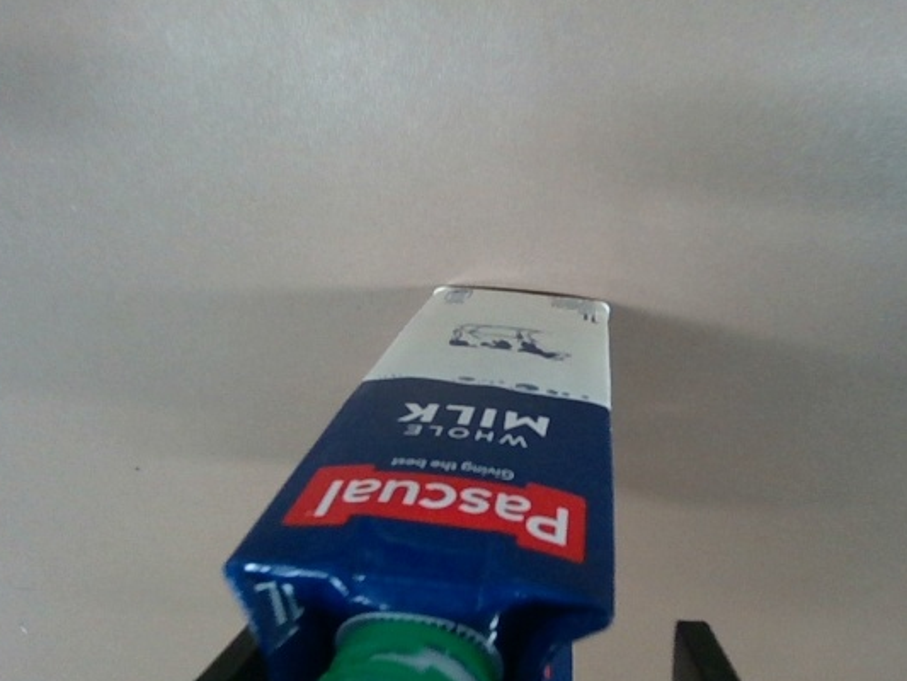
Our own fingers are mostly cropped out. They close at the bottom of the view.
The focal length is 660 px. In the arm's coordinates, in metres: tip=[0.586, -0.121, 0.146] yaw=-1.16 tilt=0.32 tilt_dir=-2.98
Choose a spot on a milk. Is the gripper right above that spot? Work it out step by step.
Milk: at (468, 486)
Where the gripper would land: (526, 418)
Offset right in the picture ≈ 0.002 m
Offset up in the picture ≈ 0.056 m, ignoring height (the point only appears below the landing spot because of the viewpoint)
Picture right, in the arm's axes = (cos(yaw), sin(yaw)) = (cos(-1.16), sin(-1.16)) = (0.399, -0.917)
Picture up, in the arm's axes = (-sin(yaw), cos(yaw)) = (0.917, 0.399)
Move = offset right · picture right + offset up · picture up = 0.002 · (0.399, -0.917) + 0.056 · (0.917, 0.399) = (0.052, 0.021) m
Target = tip + move = (0.586, -0.121) + (0.052, 0.021) = (0.638, -0.100) m
Distance to move = √(0.052² + 0.021²) = 0.056 m
Lined up (within 0.02 m)? 0.056 ≥ 0.02, so no
